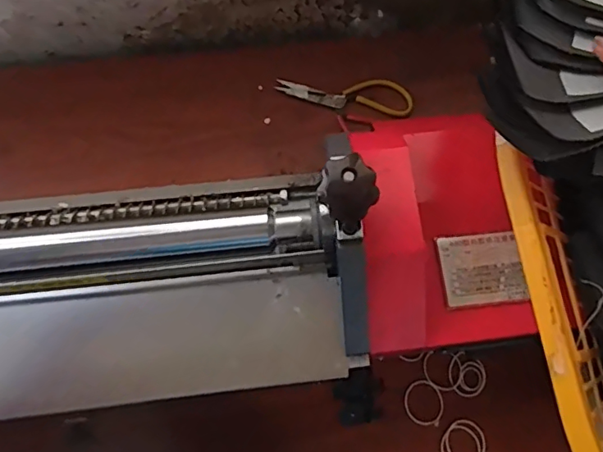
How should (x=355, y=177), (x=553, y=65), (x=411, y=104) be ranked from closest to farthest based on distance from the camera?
(x=355, y=177), (x=553, y=65), (x=411, y=104)

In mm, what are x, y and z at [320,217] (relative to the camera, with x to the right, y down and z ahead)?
(18, -9, 463)

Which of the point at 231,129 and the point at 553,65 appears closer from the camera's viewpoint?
the point at 553,65

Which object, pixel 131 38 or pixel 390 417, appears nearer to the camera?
pixel 390 417

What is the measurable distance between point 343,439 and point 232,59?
21.21 inches

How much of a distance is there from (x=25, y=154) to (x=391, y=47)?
21.45 inches

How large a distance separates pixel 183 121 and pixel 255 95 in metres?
0.110

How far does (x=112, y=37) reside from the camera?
0.791 m

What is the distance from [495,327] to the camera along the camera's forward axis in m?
0.471

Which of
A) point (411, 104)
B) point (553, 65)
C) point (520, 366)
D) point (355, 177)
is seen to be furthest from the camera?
point (411, 104)

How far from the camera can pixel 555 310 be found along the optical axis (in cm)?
39.6

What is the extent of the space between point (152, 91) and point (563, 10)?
57.3 cm

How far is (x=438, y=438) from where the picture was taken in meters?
0.625

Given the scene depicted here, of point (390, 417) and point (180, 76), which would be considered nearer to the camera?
point (390, 417)

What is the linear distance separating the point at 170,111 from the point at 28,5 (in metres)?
0.227

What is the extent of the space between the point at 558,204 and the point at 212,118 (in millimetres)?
483

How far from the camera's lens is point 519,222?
0.420 metres

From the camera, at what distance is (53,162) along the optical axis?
2.462 ft

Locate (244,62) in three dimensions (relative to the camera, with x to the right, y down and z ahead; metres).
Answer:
(-0.085, -0.251, 0.783)

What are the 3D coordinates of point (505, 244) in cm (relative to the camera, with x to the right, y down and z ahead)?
(19.6, 1.7, 48.7)

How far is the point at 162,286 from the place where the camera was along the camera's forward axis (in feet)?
1.704

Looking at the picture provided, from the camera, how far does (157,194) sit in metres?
0.577

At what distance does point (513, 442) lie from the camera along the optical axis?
0.603 meters
